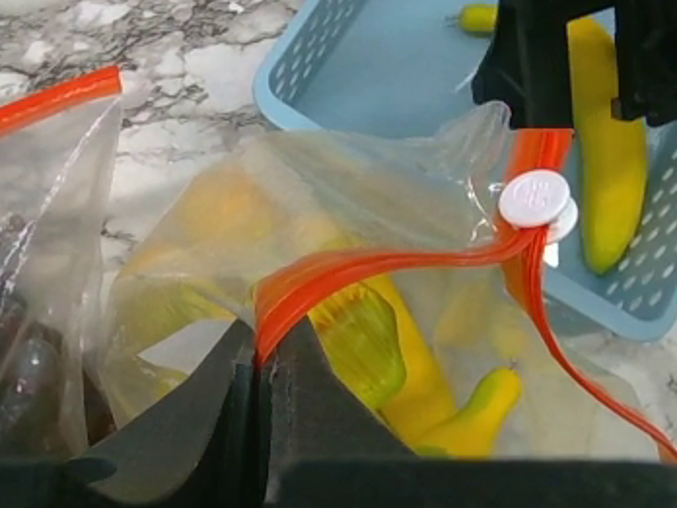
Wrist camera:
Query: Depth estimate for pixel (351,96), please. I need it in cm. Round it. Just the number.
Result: 42
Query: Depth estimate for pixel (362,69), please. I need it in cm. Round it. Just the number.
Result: 42
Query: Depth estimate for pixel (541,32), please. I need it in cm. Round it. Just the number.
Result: 29
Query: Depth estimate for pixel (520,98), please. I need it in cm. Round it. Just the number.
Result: 33
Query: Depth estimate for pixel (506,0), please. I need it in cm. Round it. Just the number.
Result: 31
